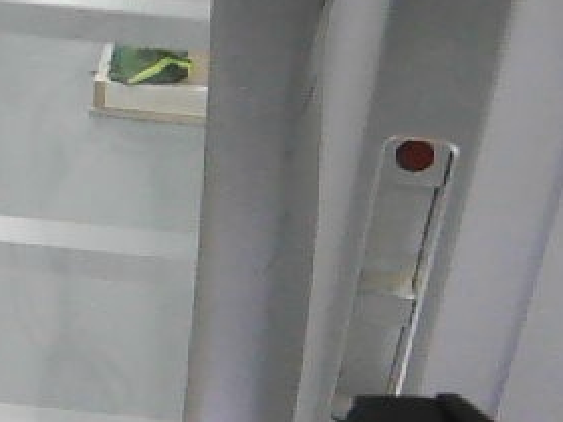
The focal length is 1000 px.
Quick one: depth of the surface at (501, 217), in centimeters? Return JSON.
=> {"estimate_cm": 25.5}
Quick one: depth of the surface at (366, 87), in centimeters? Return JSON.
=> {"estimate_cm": 23.7}
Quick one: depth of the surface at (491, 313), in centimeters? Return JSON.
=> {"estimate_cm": 26.8}
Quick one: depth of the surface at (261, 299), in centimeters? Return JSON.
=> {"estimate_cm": 21.1}
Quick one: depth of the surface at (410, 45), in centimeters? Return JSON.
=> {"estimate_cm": 23.1}
